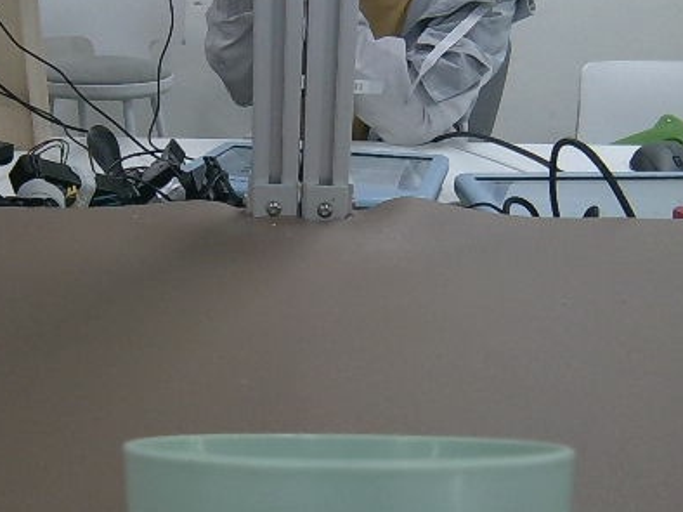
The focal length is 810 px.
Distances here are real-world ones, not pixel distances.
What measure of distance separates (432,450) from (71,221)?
37.1 cm

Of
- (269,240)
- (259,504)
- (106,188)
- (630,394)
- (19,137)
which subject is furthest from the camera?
(19,137)

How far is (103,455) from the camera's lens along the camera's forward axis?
0.277 meters

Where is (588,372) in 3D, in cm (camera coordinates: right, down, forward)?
(10.7, 5.1, 35.6)

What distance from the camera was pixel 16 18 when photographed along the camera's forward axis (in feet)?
3.547

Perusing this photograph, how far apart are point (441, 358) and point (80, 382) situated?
15.6 centimetres

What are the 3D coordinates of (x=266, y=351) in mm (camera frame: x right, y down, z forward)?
(-34, 43, 359)

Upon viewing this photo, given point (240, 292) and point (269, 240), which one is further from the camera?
point (269, 240)

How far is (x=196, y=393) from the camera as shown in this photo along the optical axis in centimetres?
32.2

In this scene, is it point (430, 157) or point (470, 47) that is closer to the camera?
point (430, 157)

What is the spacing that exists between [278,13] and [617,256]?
0.814 ft

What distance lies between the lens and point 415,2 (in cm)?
123.9

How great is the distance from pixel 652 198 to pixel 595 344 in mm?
551

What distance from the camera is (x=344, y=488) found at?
0.119 metres

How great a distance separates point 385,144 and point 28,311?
2.772 feet

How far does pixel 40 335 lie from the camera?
36.0cm

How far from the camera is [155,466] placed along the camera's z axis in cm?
12.6

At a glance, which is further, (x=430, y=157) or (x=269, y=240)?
(x=430, y=157)

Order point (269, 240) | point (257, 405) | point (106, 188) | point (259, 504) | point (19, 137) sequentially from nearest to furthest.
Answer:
point (259, 504) < point (257, 405) < point (269, 240) < point (106, 188) < point (19, 137)

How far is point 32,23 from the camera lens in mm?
1124

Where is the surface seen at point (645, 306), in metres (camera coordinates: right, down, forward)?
(0.156, 0.026, 0.427)

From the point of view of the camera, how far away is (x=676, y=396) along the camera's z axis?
1.118ft

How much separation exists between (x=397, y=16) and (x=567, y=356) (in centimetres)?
97.9
